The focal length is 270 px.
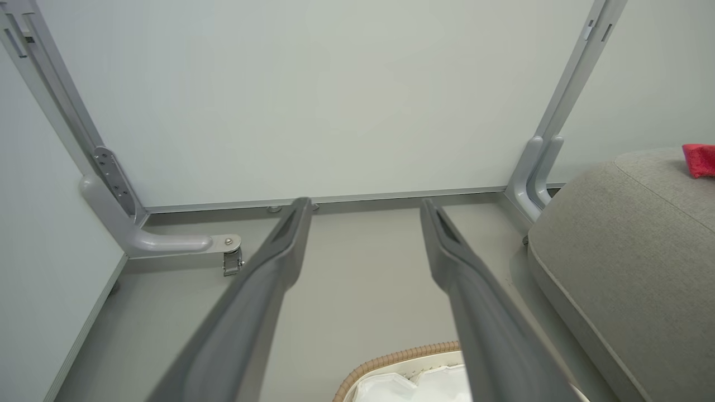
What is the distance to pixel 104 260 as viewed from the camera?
44.5 centimetres

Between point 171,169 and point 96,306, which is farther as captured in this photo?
point 171,169

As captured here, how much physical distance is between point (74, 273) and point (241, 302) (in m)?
0.52

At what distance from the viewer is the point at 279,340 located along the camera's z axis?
481 mm

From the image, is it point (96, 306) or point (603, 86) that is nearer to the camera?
point (96, 306)

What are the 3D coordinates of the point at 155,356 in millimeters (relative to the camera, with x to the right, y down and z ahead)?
(-349, 284, 447)

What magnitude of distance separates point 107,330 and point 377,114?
0.66m

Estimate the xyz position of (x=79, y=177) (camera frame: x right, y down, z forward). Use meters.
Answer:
(-0.432, -0.021, 0.401)

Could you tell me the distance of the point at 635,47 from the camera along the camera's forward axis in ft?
1.88

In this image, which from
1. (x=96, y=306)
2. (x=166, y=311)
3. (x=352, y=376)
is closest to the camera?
(x=352, y=376)

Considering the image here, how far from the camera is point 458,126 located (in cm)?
62.2

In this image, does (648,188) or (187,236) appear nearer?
(648,188)

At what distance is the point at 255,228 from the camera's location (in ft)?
2.26

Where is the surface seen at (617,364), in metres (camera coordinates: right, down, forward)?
(0.384, 0.258, 0.381)

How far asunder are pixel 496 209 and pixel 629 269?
0.45 meters

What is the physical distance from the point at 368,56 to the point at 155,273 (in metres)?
0.62

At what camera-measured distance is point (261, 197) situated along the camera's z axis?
64.6cm

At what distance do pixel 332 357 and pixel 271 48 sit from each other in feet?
1.78

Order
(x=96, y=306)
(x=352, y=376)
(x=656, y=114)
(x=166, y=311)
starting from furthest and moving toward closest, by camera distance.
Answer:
(x=656, y=114), (x=166, y=311), (x=96, y=306), (x=352, y=376)

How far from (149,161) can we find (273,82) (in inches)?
12.00

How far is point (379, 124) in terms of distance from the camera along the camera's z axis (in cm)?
58.2

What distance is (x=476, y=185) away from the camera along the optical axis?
751 mm

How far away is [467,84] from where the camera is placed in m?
0.56
